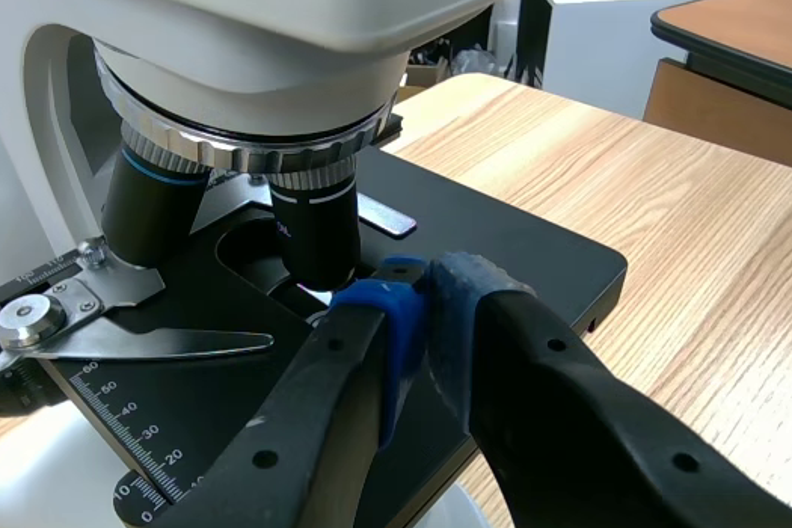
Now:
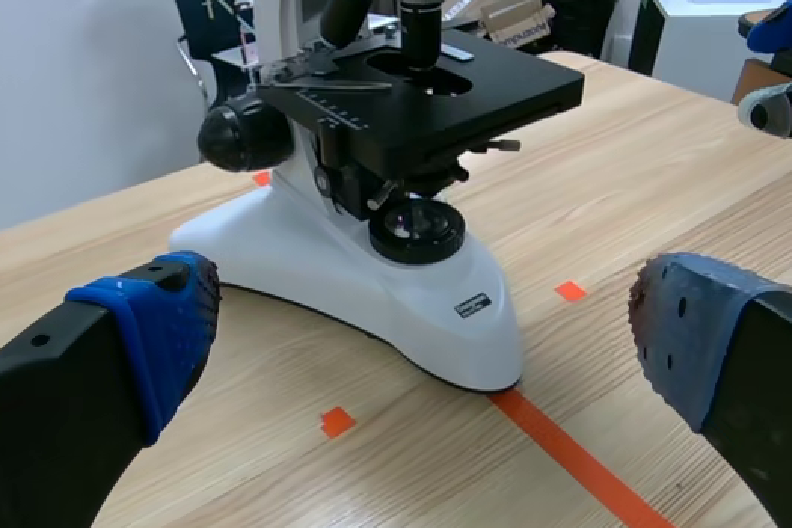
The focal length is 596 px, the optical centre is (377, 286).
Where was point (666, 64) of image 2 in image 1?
[559, 58]
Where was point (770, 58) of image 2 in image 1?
[684, 56]
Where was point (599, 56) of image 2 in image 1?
[488, 49]
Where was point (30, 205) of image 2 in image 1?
out of view
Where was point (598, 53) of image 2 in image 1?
[485, 43]
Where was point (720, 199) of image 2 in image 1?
[712, 280]
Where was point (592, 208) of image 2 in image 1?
hidden
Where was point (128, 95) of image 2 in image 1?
out of view
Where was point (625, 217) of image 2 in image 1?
[606, 325]
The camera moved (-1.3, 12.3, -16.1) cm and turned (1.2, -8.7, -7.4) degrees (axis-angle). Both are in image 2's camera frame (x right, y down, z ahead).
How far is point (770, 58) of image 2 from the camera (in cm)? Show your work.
Match in image 1: (684, 56)
Lens distortion: small
Without the rotation = (684, 56) rotated by (-1.2, 8.7, 7.4) degrees = (836, 99)
Parallax in x = 836 − 770 = 66 px
Pixels from centre = 836 − 377 = 459 px
Depth = (focal length × move right − pixels from centre × move ahead) / parallax = (596 × (-1.3) − 459 × (-16.1)) / 66 = (-774.8 − (-7389.9)) / 66 = 6615.1 / 66 = 100.2 cm
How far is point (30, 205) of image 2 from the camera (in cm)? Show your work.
Match in image 1: out of view, so can't triangulate
Estimated depth ≈ 153.6 cm
